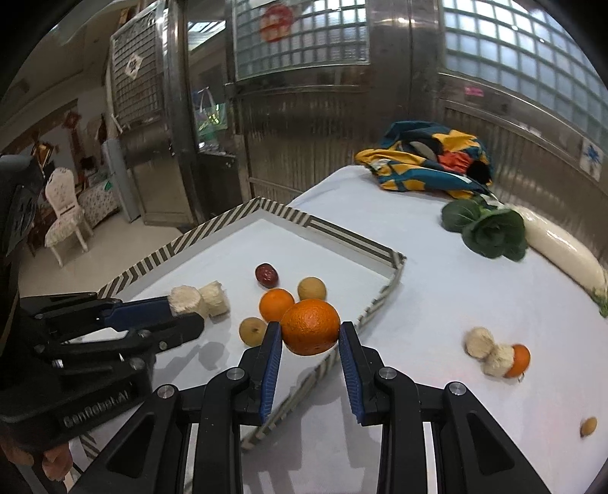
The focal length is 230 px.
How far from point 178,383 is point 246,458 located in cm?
8.3

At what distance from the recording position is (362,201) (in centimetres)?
38.8

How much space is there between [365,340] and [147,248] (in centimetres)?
204.4

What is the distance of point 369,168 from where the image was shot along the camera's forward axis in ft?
1.486

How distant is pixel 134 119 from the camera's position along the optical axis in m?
1.243

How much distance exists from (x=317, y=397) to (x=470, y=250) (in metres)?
0.290

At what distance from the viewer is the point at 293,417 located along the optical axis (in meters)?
0.144

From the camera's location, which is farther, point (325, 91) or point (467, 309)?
point (325, 91)

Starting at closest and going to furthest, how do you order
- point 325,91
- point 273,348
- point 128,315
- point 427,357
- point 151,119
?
point 273,348 < point 128,315 < point 427,357 < point 325,91 < point 151,119

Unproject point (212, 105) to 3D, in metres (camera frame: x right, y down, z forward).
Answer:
(-0.984, -1.728, 1.867)

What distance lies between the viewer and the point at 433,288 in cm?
23.1

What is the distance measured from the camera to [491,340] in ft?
0.493

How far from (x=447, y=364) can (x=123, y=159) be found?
267.0cm

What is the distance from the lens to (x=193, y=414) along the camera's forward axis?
6.2 cm

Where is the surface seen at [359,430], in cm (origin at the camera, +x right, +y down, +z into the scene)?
(3.7, 11.3, 13.5)

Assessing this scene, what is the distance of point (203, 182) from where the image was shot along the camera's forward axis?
1674 millimetres

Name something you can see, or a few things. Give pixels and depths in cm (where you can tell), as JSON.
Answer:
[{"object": "tabletop", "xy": [437, 289], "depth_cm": 23.1}, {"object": "small brown fruit", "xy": [588, 426]}, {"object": "striped wall", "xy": [374, 304], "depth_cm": 18.1}]
